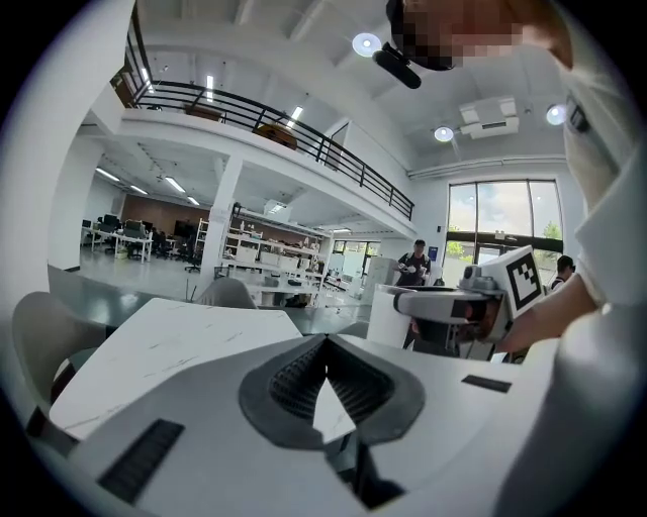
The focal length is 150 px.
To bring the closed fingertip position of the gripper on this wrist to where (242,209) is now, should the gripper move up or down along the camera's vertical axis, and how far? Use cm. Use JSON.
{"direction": "up", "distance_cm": 85.2}

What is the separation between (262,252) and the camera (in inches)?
113.11

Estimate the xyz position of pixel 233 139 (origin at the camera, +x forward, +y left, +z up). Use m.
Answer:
(1.852, 1.450, 1.903)

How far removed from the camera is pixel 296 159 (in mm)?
2369

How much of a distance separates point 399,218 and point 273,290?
3.799 metres

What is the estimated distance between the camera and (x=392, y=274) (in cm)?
501.5

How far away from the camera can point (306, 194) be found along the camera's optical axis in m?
3.336

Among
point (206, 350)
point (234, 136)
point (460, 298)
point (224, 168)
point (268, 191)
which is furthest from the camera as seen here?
point (268, 191)

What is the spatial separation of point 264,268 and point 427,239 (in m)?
4.788

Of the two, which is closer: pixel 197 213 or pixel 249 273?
pixel 249 273

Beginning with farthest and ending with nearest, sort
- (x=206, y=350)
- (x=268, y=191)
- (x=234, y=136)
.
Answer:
(x=268, y=191), (x=234, y=136), (x=206, y=350)

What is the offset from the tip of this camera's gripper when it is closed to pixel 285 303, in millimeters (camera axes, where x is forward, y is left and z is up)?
(2990, 820, -893)

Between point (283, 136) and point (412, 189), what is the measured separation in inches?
185.48

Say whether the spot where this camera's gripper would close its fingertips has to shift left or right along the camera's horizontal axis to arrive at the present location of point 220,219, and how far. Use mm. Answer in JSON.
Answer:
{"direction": "left", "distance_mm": 1554}

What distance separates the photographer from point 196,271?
4470 mm

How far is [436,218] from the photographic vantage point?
4.216m

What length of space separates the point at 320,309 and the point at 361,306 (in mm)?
1783

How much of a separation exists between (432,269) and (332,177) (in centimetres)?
363.8

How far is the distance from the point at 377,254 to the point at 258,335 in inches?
222.74

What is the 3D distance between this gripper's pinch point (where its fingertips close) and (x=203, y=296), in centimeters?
117.6

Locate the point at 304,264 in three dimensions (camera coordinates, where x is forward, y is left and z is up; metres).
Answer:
(3.297, 0.420, -0.115)

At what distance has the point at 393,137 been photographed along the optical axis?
12.817 ft

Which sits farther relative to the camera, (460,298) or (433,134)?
(433,134)

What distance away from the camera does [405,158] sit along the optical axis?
439.8 cm

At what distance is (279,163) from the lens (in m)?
2.309

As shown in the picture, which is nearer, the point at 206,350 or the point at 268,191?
the point at 206,350

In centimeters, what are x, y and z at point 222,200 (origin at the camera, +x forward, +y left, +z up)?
(199.5, 153.9, 89.1)
